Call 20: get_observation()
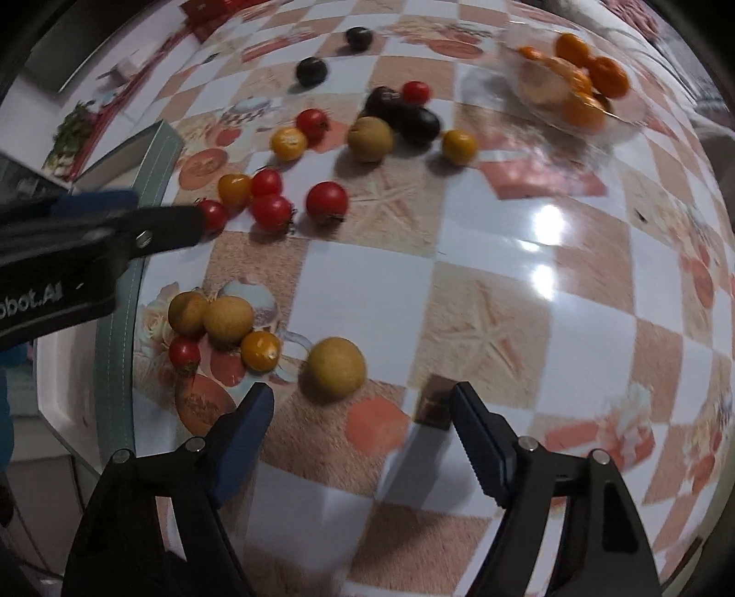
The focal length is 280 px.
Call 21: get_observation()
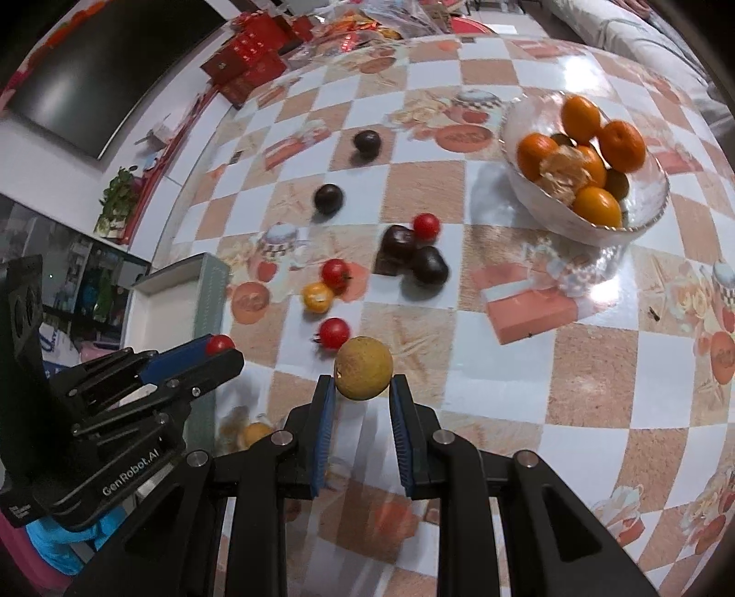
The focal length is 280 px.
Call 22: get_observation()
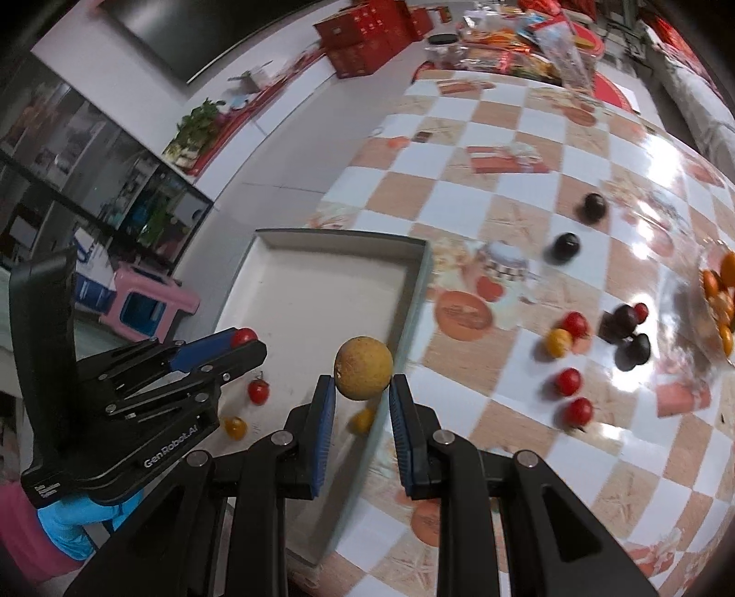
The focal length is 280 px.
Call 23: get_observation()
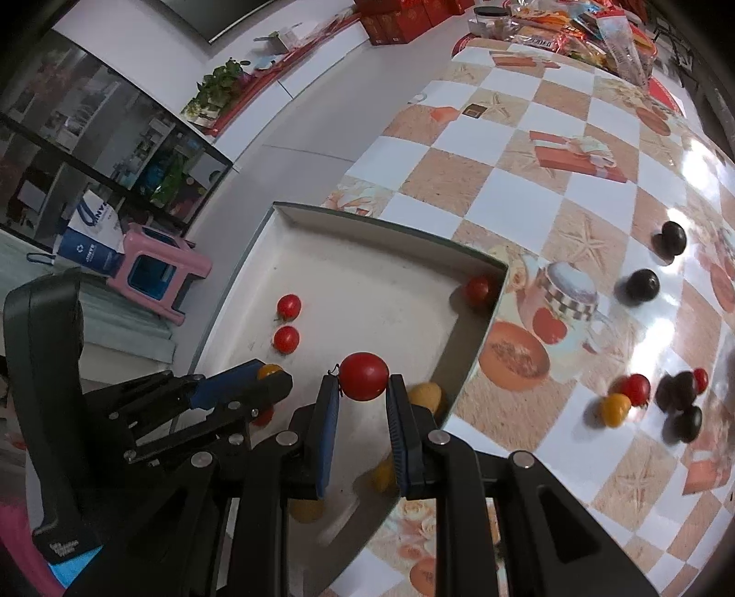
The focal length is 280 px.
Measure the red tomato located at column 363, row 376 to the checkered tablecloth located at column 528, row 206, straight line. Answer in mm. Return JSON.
{"answer_mm": 180}
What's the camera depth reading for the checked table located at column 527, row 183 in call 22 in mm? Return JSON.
{"answer_mm": 236}
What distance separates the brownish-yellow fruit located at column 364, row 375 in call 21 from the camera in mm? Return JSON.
{"answer_mm": 112}
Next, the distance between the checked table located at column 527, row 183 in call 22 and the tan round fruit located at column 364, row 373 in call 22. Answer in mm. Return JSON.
{"answer_mm": 269}
